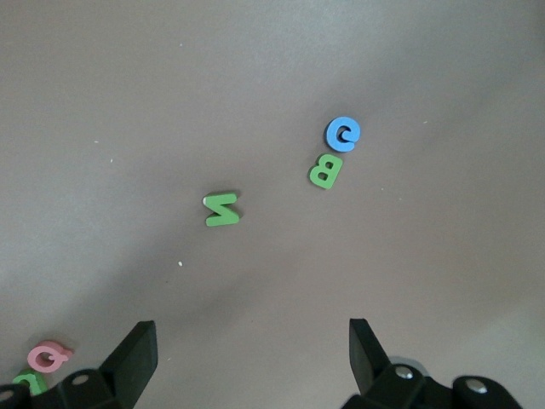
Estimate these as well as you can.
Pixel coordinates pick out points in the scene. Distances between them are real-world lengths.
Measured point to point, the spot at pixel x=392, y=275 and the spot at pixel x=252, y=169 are 7.5 in apart.
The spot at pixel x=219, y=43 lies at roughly 11.0 in from the camera.
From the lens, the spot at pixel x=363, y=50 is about 11.5 in away.
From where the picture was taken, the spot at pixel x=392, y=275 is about 14.1 in away.
